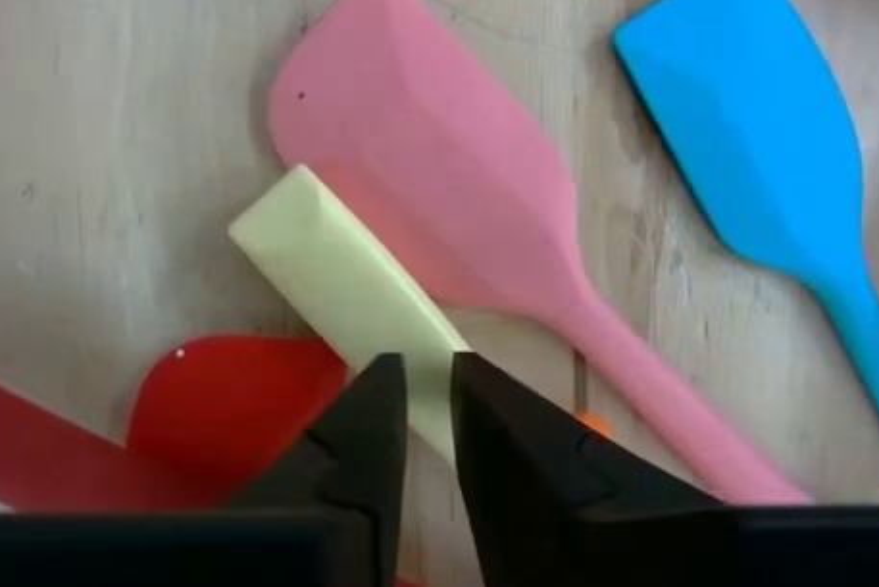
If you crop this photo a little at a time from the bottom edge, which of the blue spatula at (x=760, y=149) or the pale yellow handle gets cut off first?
the pale yellow handle
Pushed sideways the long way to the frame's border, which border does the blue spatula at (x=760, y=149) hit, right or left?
left
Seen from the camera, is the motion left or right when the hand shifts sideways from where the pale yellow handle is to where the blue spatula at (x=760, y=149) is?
right
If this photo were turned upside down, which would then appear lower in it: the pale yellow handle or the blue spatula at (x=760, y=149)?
the blue spatula
